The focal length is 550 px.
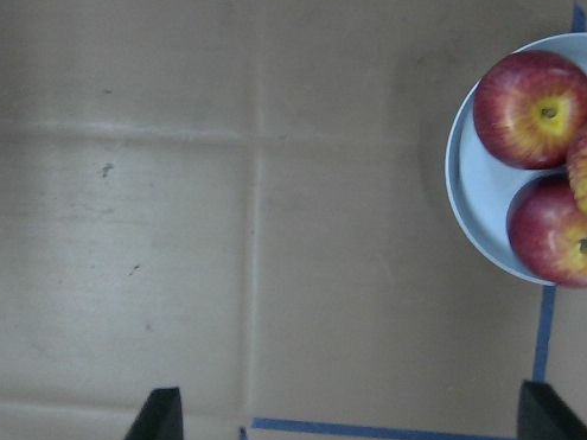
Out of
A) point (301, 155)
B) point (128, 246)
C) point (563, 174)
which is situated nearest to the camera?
point (563, 174)

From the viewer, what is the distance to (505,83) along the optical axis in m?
0.335

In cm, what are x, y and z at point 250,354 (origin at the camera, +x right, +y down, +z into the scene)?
(-3.5, 11.0, 45.8)

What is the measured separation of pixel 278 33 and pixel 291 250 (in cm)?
16.8

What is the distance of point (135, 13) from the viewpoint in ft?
1.357

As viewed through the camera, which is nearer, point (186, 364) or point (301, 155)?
point (301, 155)

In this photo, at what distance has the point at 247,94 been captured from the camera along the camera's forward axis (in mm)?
417

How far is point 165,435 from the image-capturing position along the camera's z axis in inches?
5.23

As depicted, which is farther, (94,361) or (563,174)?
(94,361)

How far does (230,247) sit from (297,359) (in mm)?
108

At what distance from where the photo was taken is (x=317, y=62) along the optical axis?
408 mm

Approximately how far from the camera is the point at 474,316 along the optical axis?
43.4 cm

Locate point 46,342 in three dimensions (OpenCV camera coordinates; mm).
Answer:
(-208, 103, 473)

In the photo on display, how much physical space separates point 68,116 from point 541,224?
0.360 m

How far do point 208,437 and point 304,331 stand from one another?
127 mm

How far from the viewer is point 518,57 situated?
1.112 ft

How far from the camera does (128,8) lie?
0.414 meters

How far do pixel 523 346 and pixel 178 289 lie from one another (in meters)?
0.281

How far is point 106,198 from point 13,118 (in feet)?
0.316

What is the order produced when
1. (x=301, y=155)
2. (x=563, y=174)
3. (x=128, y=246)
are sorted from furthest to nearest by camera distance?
(x=128, y=246), (x=301, y=155), (x=563, y=174)

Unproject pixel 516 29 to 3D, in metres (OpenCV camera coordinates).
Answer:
(0.163, -0.140, 0.390)

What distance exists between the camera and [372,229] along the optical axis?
0.429 m

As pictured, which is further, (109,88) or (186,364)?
(186,364)
